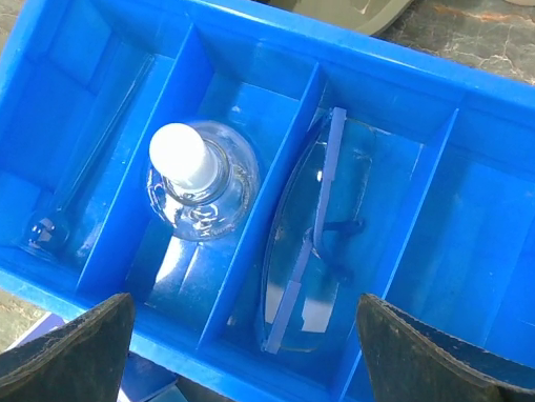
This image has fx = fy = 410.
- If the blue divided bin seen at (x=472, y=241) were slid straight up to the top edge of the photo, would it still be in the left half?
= no
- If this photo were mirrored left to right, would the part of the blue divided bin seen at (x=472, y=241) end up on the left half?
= yes
